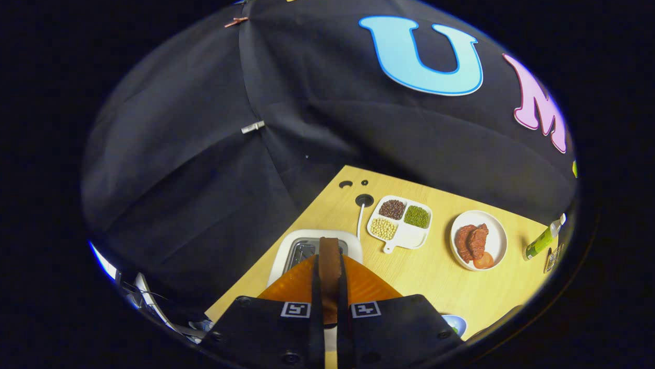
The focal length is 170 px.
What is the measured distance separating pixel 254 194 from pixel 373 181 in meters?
0.522

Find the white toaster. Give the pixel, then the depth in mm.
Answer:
(286, 252), 229 mm

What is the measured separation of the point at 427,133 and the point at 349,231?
0.408 m

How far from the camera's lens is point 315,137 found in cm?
71.3

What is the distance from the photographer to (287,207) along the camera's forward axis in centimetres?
89.5

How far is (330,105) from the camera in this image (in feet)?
1.824

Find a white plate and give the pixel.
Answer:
(479, 239)

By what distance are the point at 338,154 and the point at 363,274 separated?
26.17 inches

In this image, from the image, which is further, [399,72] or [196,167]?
[196,167]

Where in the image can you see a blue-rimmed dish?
(455, 323)

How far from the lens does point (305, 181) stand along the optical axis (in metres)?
0.905

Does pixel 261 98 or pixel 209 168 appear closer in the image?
pixel 209 168

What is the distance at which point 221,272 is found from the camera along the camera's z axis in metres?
0.618

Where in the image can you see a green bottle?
[543, 239]

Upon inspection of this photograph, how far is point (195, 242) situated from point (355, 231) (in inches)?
26.00

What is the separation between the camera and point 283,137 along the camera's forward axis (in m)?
0.742

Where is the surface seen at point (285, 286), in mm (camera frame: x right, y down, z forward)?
(-27, 73, 88)

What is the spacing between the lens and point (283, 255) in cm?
22.5

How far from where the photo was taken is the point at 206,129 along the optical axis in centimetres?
46.9

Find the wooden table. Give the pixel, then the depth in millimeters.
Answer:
[442,288], 250 millimeters

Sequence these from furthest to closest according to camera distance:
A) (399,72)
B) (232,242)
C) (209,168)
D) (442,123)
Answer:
(232,242), (209,168), (442,123), (399,72)

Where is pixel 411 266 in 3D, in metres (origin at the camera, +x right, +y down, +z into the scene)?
(0.196, 0.218, 0.322)
